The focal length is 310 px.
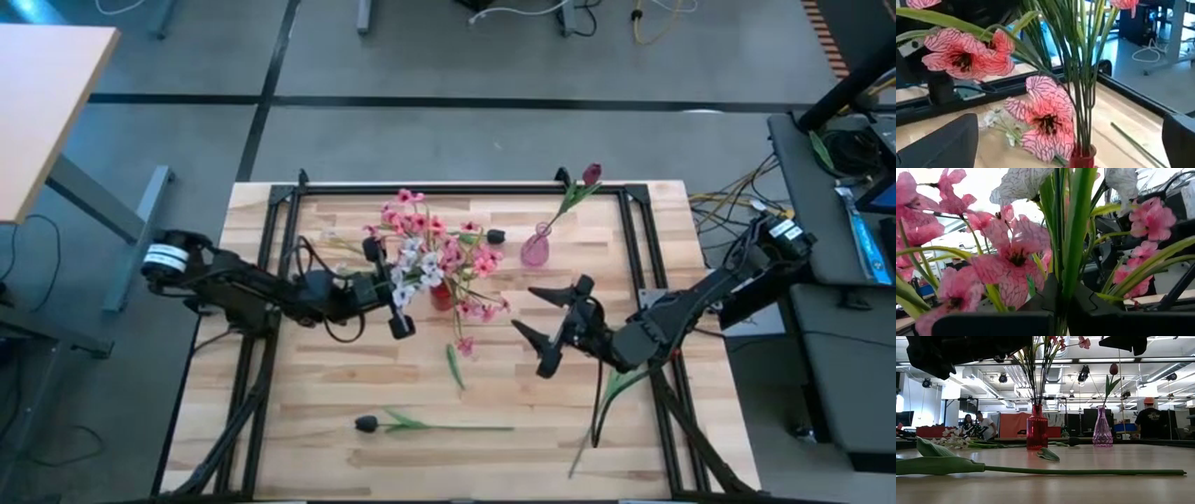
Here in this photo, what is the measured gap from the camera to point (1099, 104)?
0.667 m

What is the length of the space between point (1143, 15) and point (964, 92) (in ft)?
10.180

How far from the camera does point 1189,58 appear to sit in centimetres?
304.2

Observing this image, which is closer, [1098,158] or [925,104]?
[1098,158]

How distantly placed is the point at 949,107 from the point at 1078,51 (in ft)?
1.506

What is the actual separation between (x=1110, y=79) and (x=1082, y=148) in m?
0.473

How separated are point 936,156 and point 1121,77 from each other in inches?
110.00

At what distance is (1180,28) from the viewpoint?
287.0cm

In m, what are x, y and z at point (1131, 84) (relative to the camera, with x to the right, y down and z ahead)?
(0.742, -0.002, 2.644)

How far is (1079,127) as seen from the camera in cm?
29.6

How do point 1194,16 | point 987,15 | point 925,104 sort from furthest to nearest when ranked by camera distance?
point 1194,16, point 925,104, point 987,15

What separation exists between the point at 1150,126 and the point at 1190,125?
0.519m

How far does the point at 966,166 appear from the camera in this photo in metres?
0.094

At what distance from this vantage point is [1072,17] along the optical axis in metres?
0.238

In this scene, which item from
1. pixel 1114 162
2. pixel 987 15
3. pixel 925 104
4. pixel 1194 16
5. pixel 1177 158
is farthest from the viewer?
pixel 1194 16

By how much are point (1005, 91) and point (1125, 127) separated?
27.5 centimetres

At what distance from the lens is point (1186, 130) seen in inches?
3.57

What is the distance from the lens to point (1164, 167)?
48.0 centimetres

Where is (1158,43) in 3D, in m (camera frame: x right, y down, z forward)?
(1.276, -0.463, 3.456)

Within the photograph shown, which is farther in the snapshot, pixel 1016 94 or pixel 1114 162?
pixel 1016 94

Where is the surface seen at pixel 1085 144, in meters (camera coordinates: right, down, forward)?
(0.040, 0.060, 0.308)

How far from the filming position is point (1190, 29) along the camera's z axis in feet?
10.577

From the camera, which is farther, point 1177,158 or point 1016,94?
point 1016,94
